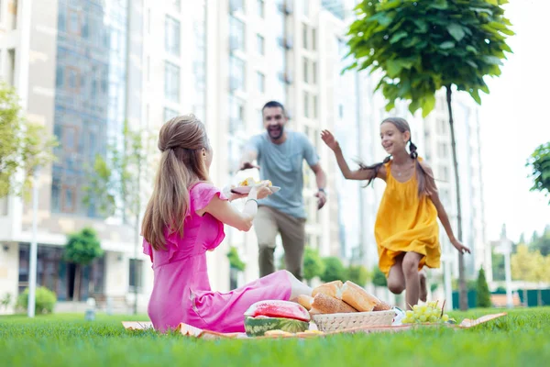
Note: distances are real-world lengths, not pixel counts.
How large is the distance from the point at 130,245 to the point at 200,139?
29470 mm

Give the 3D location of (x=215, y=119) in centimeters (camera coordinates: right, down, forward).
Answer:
(-320, -345, 3700)

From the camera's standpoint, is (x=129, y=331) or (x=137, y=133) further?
(x=137, y=133)

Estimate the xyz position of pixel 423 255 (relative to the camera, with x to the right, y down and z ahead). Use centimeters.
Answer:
(137, 66, 630)

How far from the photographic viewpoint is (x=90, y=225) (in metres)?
30.6

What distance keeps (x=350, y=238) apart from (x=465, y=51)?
147 feet

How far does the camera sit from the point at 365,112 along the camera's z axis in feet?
187

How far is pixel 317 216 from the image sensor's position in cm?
4828

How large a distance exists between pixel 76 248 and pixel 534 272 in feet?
119

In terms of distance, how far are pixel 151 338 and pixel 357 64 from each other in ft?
19.0

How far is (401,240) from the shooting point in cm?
630

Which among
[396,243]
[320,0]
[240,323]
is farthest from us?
[320,0]

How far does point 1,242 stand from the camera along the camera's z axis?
89.4ft

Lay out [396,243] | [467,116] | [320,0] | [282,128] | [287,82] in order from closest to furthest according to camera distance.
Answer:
[396,243] → [282,128] → [287,82] → [320,0] → [467,116]

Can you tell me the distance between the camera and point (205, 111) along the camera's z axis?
120 ft

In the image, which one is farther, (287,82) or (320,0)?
(320,0)

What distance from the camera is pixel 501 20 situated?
834cm

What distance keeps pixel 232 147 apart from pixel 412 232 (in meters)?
32.5

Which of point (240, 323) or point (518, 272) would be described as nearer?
point (240, 323)

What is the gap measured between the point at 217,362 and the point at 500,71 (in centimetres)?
706

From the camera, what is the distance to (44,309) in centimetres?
2208

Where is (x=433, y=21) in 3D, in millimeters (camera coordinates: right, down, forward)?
(1868, -1912, 8078)

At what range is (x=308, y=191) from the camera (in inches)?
1816
